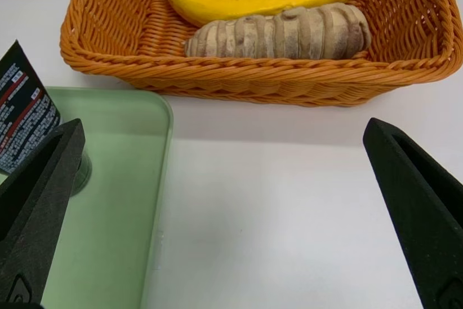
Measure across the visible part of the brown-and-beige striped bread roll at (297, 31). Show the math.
Actual span ≈ 13.6 cm
Opposite edges: (197, 31), (369, 31)
Span in pixels = 369 - 197 = 172 px
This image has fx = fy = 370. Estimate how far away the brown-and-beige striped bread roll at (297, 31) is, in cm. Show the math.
Distance from the camera = focal length * actual span / span in pixels = 370 * 13.6 / 172 = 29.3 cm
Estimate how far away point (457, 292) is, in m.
0.07
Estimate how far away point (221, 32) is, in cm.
28.7
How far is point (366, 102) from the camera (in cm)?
34.0
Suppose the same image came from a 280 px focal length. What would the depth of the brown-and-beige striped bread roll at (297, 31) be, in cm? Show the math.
Distance from the camera = focal length * actual span / span in pixels = 280 * 13.6 / 172 = 22.1 cm
